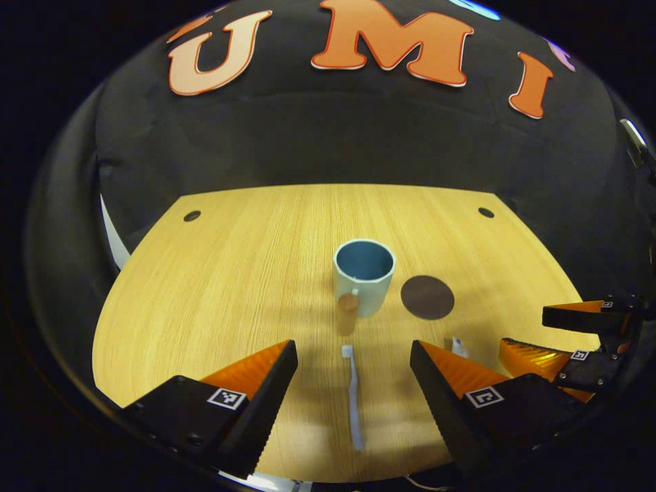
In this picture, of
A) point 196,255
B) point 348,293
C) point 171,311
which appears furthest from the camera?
point 196,255

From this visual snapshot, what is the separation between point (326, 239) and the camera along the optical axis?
0.372 m

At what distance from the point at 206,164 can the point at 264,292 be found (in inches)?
17.93

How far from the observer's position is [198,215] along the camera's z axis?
1.505ft

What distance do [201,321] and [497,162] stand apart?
78.5cm

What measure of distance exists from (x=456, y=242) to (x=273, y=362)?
14.90 inches

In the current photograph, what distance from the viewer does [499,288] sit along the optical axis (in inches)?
10.51

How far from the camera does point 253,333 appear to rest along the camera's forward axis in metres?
0.240

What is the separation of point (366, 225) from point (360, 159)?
0.702 ft

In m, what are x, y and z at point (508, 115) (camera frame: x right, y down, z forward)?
(0.465, -0.409, 0.327)

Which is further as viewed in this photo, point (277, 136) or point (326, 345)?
point (277, 136)

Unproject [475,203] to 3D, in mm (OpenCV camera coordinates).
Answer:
(384, -129, 469)

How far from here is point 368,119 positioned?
41.3 cm

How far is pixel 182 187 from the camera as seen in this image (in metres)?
0.539

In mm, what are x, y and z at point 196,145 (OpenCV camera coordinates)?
(-359, -301, 446)

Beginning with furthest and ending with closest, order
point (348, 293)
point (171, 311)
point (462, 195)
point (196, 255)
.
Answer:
point (462, 195) > point (196, 255) > point (171, 311) > point (348, 293)

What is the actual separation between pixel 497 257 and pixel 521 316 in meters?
0.142

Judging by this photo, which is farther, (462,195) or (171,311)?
(462,195)

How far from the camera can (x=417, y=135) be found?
432mm

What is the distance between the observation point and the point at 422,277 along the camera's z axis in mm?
296

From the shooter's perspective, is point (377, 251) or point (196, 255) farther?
point (196, 255)

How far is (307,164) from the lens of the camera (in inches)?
19.80

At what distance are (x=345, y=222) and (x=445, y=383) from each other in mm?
357
